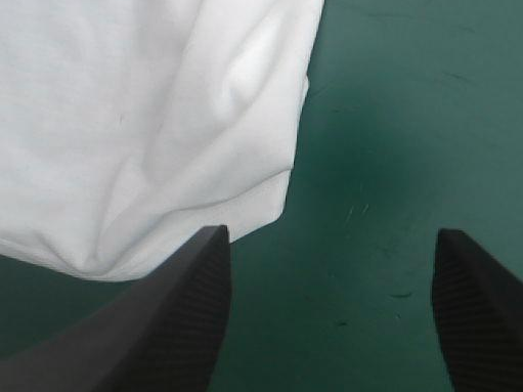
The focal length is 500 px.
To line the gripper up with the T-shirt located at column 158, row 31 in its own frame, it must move 3 centimetres up.
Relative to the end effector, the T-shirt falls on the left.
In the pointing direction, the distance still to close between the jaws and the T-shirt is 12 centimetres.
